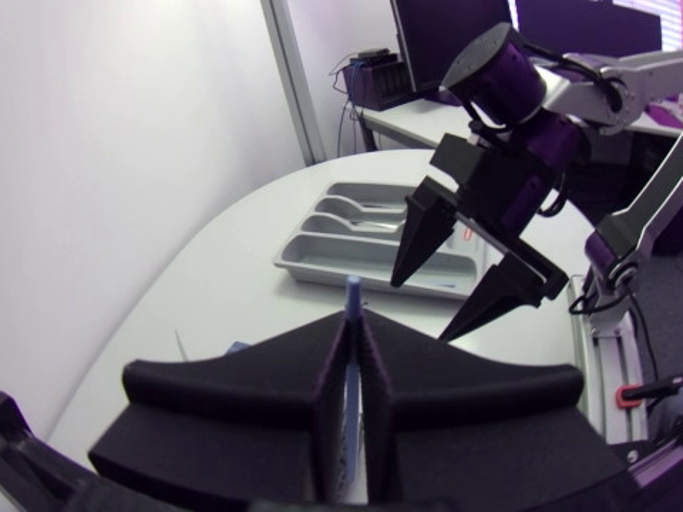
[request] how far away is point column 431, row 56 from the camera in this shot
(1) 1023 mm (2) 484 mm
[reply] 1
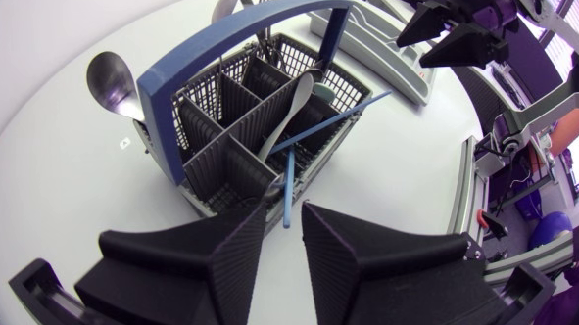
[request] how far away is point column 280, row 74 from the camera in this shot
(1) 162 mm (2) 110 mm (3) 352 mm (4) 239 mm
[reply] 4
